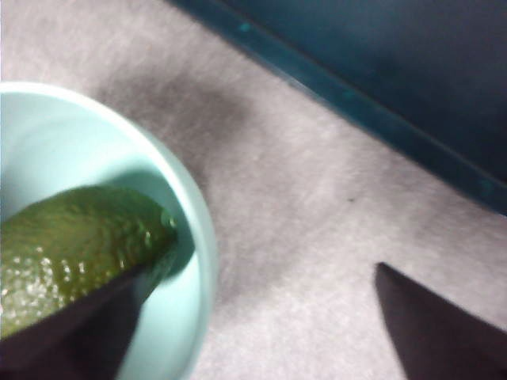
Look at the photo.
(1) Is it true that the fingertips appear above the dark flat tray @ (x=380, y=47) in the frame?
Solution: no
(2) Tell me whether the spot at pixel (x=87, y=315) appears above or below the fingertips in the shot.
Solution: below
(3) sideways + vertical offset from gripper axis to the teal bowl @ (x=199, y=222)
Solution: 1.8 cm to the left and 2.7 cm up
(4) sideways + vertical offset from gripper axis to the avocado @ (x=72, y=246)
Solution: 5.7 cm to the left and 1.7 cm up
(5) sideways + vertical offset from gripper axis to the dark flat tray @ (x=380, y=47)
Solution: 4.5 cm to the right and 7.3 cm up
